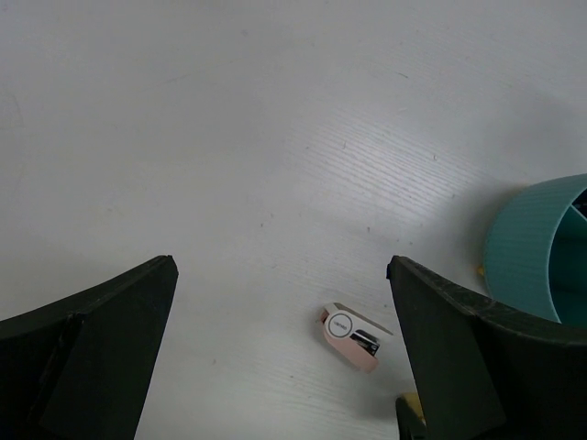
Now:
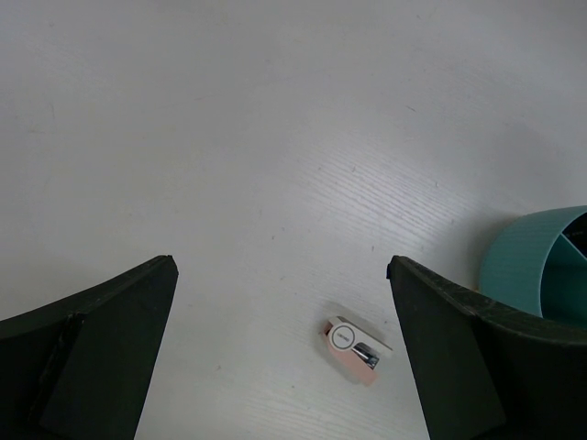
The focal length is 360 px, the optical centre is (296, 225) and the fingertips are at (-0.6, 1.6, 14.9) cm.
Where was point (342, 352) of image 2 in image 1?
[340, 340]
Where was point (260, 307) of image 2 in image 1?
[253, 298]
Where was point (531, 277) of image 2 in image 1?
[539, 253]
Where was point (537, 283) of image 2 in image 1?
[545, 260]
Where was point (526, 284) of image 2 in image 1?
[534, 261]
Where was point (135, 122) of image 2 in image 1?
[108, 110]
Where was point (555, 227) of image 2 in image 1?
[564, 199]
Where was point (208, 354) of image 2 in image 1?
[204, 348]
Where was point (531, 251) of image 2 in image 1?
[539, 225]
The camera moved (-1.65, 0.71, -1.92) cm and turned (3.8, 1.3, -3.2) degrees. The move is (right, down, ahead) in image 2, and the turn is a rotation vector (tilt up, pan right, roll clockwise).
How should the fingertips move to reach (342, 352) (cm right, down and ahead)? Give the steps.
Same point in image 1: (340, 340)
Lens distortion: small
With the camera's turn undone = (340, 340) rotated by (-3.8, -1.3, 3.2) degrees = (325, 369)
Parallax in x = 325 - 342 = -17 px
Pixels from centre = 325 - 296 = 29 px
Depth = (focal length * move right - pixels from centre * move ahead) / parallax = (360 * (-1.65) - 29 * (-1.92)) / (-17) = (-594 - (-55.68)) / (-17) = -538.32 / (-17) = 31.7 cm
Right of the camera = (x - centre x) * depth / focal length = (342 - 296) * 31.7 / 360 = 4.1 cm
Down from the camera = (y - centre y) * depth / focal length = (352 - 225) * 31.7 / 360 = 11.2 cm
From the fingertips = (right, down, depth) - fingertips = (4.1, 11.2, 31.7) - (-0.6, 1.6, 14.9) = (4.7, 9.6, 16.8) cm
Between the fingers? no
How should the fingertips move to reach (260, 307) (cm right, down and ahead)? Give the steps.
Same point in image 1: (253, 298)
Lens distortion: small
With the camera's turn undone = (253, 298) rotated by (-3.8, -1.3, 3.2) degrees = (239, 321)
Parallax in x = 239 - 260 = -21 px
Pixels from centre = 239 - 296 = -57 px
Depth = (focal length * move right - pixels from centre * move ahead) / parallax = (360 * (-1.65) - (-57) * (-1.92)) / (-21) = (-594 - 109.44) / (-21) = -703.44 / (-21) = 33.5 cm
Right of the camera = (x - centre x) * depth / focal length = (260 - 296) * 33.5 / 360 = -3.4 cm
Down from the camera = (y - centre y) * depth / focal length = (307 - 225) * 33.5 / 360 = 7.6 cm
From the fingertips = (right, down, depth) - fingertips = (-3.4, 7.6, 33.5) - (-0.6, 1.6, 14.9) = (-2.8, 6.0, 18.6) cm
Between the fingers? no
